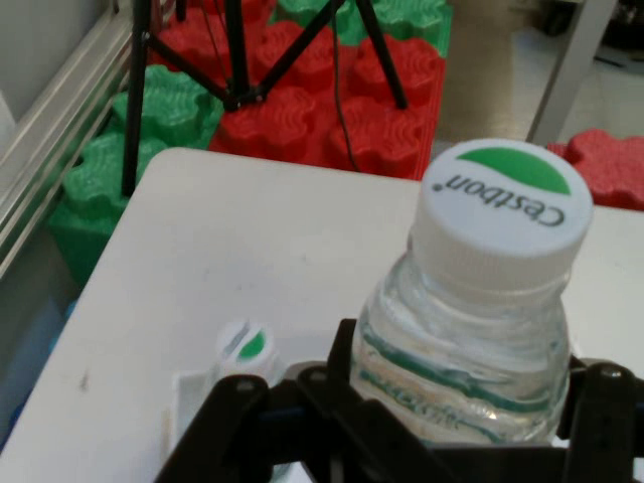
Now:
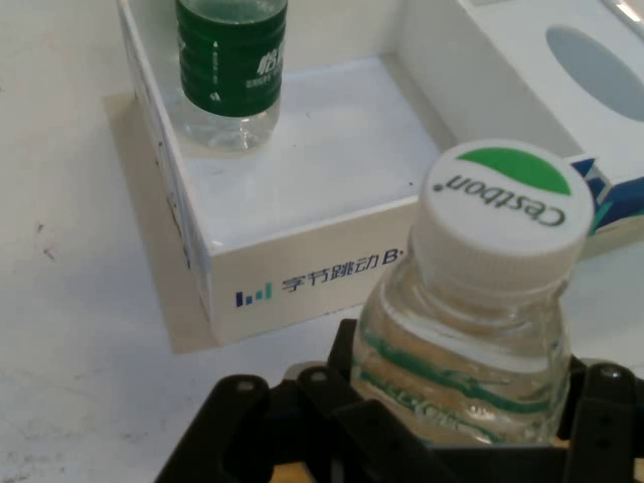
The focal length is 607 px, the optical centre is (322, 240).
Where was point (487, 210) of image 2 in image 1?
moved
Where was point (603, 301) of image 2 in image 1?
out of view
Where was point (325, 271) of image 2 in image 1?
out of view
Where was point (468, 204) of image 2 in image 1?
moved
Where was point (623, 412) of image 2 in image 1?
on the gripper
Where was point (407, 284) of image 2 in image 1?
moved
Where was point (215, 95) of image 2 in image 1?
out of view
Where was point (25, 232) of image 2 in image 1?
out of view
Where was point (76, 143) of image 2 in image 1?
[123, 467]
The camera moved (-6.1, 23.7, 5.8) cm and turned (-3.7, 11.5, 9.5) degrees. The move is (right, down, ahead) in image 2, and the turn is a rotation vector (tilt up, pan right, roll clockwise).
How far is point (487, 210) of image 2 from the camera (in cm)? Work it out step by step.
Same point in image 1: it moved, so can't triangulate
Depth ≈ 13.0 cm
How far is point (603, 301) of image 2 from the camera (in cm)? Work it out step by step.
Same point in image 1: out of view, so can't triangulate
Depth ≈ 34.1 cm
